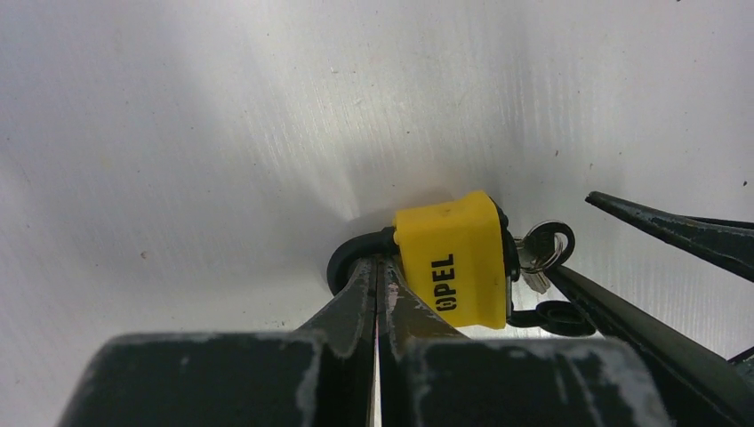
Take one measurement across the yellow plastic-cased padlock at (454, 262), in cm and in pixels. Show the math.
Actual span ≈ 4.4 cm
Opposite edges: (441, 203), (469, 325)
Span in the image = √((469 − 441)² + (325 − 203)²) = 125 px
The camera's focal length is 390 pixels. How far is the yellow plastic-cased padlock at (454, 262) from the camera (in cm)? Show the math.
Distance from the camera = focal length × actual span ÷ span in the image = 390 × 4.4 ÷ 125 = 13.7 cm
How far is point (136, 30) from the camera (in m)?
0.111
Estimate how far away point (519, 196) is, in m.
0.165
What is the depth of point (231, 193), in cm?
13.0
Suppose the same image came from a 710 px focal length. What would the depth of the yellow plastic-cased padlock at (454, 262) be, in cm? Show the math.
Distance from the camera = focal length × actual span ÷ span in the image = 710 × 4.4 ÷ 125 = 25.0 cm
